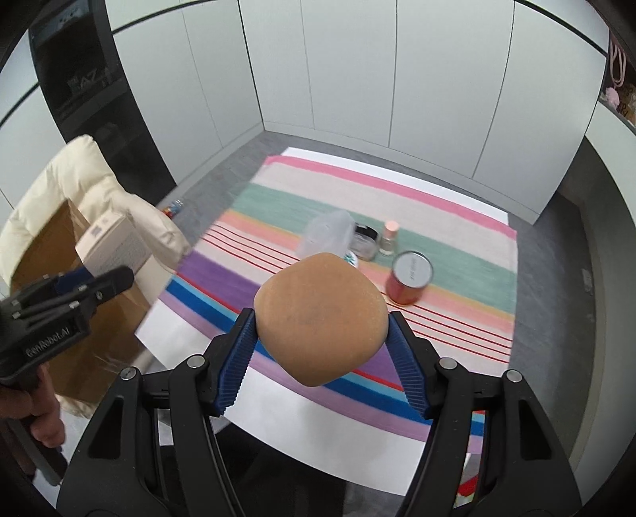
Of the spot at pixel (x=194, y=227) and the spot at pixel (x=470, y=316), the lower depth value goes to the spot at pixel (x=470, y=316).
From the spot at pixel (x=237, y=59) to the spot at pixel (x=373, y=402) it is 162.3 cm.
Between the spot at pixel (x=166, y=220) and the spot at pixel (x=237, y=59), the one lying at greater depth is the spot at pixel (x=237, y=59).
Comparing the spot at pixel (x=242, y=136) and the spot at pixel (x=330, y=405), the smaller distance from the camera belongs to the spot at pixel (x=330, y=405).
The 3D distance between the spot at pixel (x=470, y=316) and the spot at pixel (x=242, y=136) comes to 157.6 cm.
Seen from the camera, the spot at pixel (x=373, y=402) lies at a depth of 25.5 cm.
